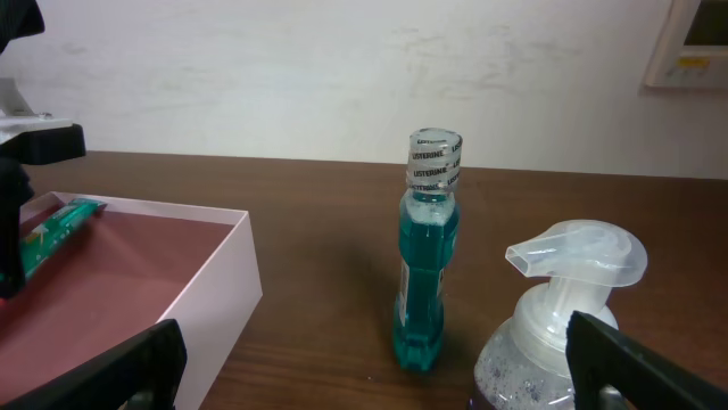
**How wide should I open the fingers to get around the blue mouthwash bottle at (428, 205), in metres?**
Close to 0.032 meters.

**What's the camera's distance to the small bottle at (585, 252), in metres?**
It's 0.139 meters away.

**What's the camera depth reading for the blue mouthwash bottle at (428, 205), in metres?**
The camera is 0.217 meters from the blue mouthwash bottle at (428, 205).

